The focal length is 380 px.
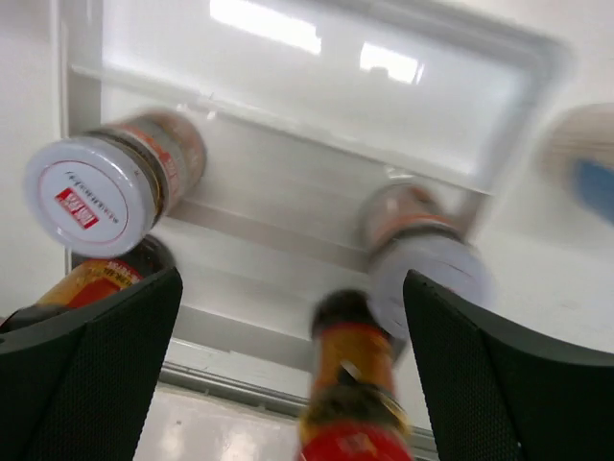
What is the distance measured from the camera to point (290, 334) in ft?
1.108

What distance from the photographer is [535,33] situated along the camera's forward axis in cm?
22.6

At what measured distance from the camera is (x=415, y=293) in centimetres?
13.4

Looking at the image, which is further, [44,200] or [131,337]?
[44,200]

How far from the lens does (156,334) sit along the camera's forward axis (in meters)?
0.126

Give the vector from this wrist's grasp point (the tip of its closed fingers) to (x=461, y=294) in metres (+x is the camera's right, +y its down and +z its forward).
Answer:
(0.087, 0.014, 0.045)

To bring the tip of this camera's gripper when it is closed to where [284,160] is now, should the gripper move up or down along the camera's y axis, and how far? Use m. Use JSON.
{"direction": "up", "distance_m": 0.070}

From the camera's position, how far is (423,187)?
26.9cm

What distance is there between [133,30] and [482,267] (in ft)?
0.830

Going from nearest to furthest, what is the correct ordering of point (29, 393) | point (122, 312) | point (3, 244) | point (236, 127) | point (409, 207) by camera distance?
point (29, 393) → point (122, 312) → point (409, 207) → point (236, 127) → point (3, 244)

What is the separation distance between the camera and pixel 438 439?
0.111 metres

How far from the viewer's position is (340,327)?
0.275m

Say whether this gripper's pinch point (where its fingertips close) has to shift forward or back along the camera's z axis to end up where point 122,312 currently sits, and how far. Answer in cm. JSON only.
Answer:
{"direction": "back", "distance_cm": 4.6}

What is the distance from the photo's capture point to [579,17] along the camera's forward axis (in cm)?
22.1

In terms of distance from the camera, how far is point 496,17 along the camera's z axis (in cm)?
22.4

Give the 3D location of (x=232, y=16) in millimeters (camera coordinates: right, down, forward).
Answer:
(-46, -136, 231)

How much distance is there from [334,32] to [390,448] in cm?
23.9

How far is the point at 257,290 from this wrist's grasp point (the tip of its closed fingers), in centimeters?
17.7

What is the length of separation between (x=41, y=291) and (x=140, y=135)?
239mm

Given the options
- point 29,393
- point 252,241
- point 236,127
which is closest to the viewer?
point 29,393

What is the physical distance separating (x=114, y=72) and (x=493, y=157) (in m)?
0.260

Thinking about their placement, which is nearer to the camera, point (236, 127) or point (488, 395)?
point (488, 395)

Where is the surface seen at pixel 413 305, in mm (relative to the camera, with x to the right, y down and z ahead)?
(39, 25, 136)

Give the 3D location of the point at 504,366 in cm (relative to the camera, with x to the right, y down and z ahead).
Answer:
(3.9, 2.6, 7.4)

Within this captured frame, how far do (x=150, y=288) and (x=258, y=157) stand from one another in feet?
0.540

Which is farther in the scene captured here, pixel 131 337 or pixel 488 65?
pixel 488 65

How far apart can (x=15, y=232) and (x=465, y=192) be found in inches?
14.65
